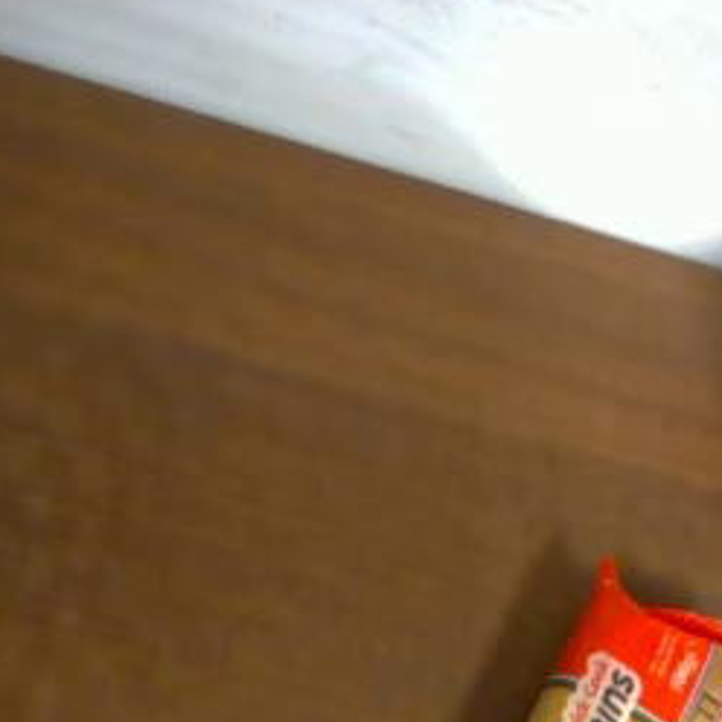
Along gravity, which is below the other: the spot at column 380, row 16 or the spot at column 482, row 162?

the spot at column 482, row 162

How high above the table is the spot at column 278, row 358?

0.0 inches

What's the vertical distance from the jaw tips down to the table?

12.9 inches

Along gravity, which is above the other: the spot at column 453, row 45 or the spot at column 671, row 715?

the spot at column 453, row 45

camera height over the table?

16.8 inches

